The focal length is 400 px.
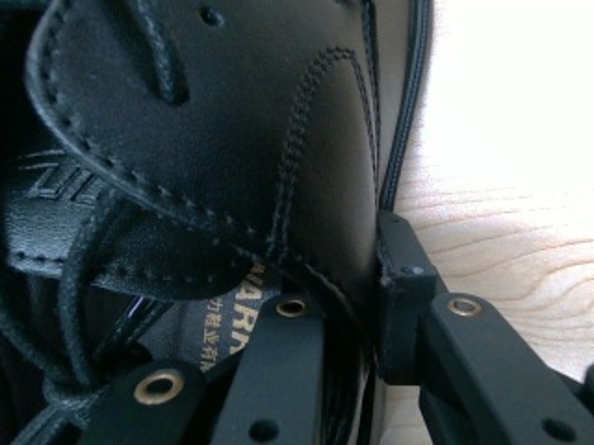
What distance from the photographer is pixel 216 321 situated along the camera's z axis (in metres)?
0.159

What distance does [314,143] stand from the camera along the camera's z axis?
0.239ft

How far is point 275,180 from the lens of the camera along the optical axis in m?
0.067

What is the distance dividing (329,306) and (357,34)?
0.058 meters

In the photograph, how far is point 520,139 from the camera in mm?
126

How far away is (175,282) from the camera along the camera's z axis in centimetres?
6.2

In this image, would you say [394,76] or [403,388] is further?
[403,388]

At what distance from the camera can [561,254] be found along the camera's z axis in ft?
0.407

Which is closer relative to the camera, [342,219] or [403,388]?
[342,219]

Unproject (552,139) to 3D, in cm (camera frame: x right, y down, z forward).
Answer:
(8.1, -2.6, 12.3)

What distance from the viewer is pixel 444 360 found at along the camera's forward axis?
6.4 centimetres

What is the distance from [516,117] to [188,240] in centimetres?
11.4

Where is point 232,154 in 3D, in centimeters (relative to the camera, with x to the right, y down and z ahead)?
(-1.0, -1.0, 6.3)

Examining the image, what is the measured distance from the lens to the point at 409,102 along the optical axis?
129 millimetres

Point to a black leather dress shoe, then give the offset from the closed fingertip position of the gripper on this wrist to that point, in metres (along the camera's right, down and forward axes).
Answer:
[236,139], offset (-0.025, -0.019, -0.048)

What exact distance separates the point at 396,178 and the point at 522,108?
0.046m

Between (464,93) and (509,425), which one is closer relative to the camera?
(509,425)

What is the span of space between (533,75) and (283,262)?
111 mm
